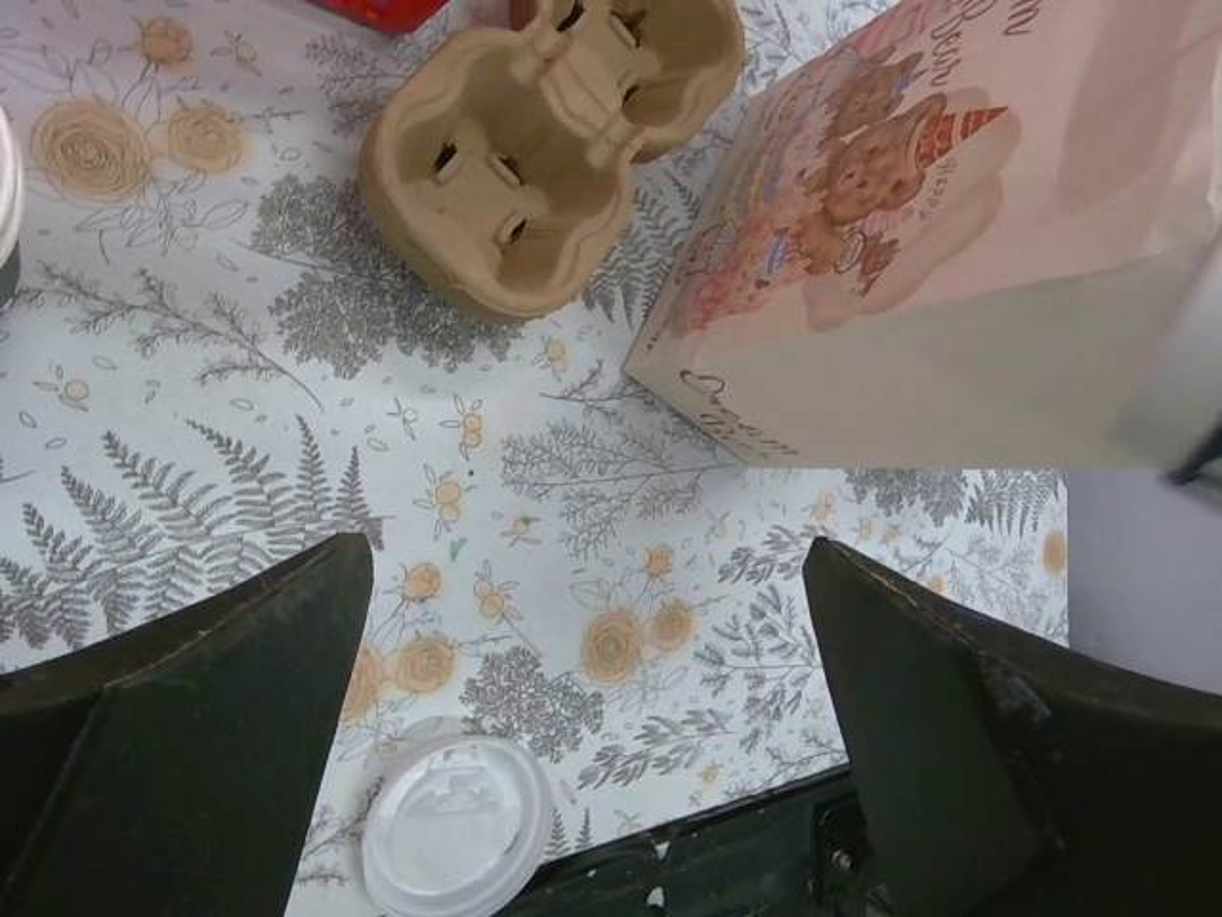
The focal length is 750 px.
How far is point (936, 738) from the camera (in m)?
0.094
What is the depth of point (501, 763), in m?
0.376
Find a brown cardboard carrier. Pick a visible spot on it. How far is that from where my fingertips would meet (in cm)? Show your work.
Where the fingertips would meet: pixel (589, 556), depth ≈ 14.9 cm
Brown cardboard carrier: pixel (506, 144), depth ≈ 34.3 cm
Forward = object depth − fingertip depth = 34.3 − 14.9 = 19.4 cm
Right of the fingertips ≈ -4.0 cm
Down from the fingertips ≈ -16.6 cm
Total distance = √(forward² + right² + down²) = √(19.4² + (-4.0)² + (-16.6)²) = 25.8 cm
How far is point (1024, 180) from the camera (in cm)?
24.6
